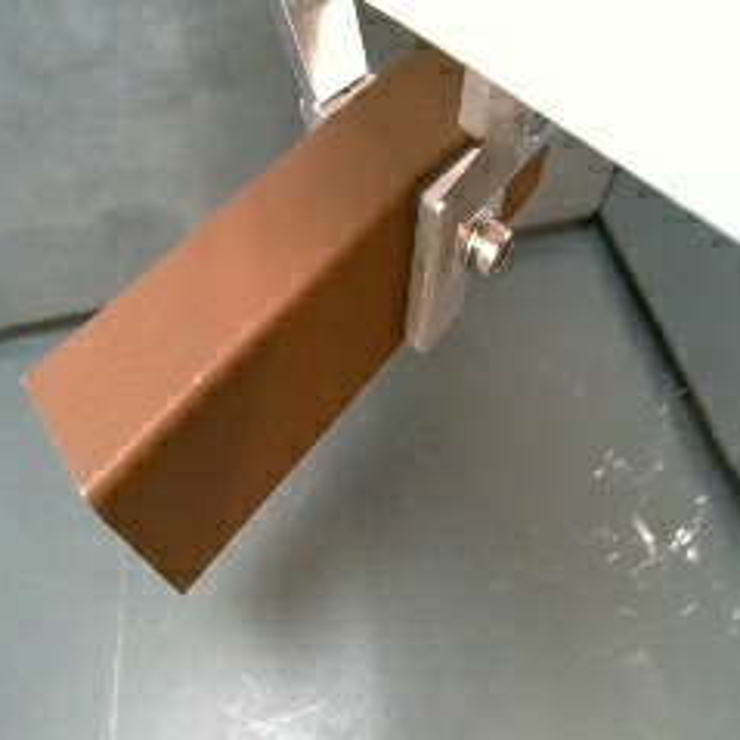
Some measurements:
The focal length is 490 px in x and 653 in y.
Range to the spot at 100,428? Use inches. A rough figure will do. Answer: 4 inches
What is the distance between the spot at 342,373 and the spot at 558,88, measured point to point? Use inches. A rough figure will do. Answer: 3 inches
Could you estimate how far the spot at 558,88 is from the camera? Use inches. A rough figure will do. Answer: 3 inches
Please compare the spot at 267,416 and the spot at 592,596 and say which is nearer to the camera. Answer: the spot at 267,416
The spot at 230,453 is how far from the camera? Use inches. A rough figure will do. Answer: 4 inches
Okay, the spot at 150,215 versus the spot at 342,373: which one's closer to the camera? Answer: the spot at 342,373
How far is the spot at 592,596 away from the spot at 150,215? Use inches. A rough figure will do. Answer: 9 inches
